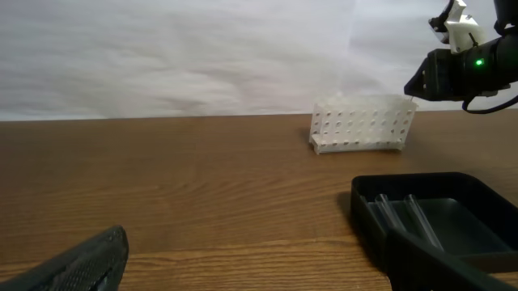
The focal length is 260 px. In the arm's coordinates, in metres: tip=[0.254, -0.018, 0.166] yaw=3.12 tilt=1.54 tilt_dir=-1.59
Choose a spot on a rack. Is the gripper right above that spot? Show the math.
Rack: pixel (360, 124)
Going straight down, the gripper lands: below the image
Error right in the image ≈ 0.172 m
Error up in the image ≈ 0.383 m
Image right, in the arm's axes = (cos(yaw), sin(yaw)) = (cos(3.12), sin(3.12)) = (-1.000, 0.022)
Image up, in the arm's axes = (-sin(yaw), cos(yaw)) = (-0.022, -1.000)
Move = error right * image right + error up * image up = 0.172 * (-1.000, 0.022) + 0.383 * (-0.022, -1.000) = (-0.180, -0.379) m
New position = tip + move = (0.254, -0.018) + (-0.180, -0.379) = (0.074, -0.397) m
Distance to move = sqrt((-0.180)^2 + (-0.379)^2) = 0.420 m
Lined up (within 0.02 m)? 0.420 >= 0.02, so no
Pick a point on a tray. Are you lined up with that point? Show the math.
Tray: pixel (421, 179)
Going straight down, the gripper lands: below the image
Error right in the image ≈ 0.223 m
Error up in the image ≈ 0.247 m
Image right, in the arm's axes = (cos(yaw), sin(yaw)) = (cos(3.12), sin(3.12)) = (-1.000, 0.022)
Image up, in the arm's axes = (-sin(yaw), cos(yaw)) = (-0.022, -1.000)
Move = error right * image right + error up * image up = 0.223 * (-1.000, 0.022) + 0.247 * (-0.022, -1.000) = (-0.228, -0.242) m
New position = tip + move = (0.254, -0.018) + (-0.228, -0.242) = (0.026, -0.260) m
Distance to move = sqrt((-0.228)^2 + (-0.242)^2) = 0.332 m
Lined up (within 0.02 m)? 0.332 >= 0.02, so no
